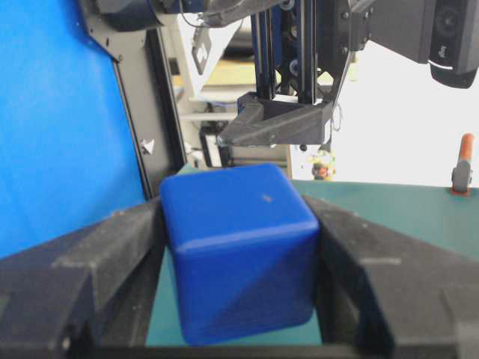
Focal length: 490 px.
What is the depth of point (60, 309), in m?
0.08
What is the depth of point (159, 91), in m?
0.82
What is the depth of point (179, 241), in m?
0.12
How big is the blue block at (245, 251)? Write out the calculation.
Physical size ≈ 4.9 cm
Edges: (233, 169), (258, 332)
Size in pixels = √((258 − 233)² + (332 − 169)²) = 165 px
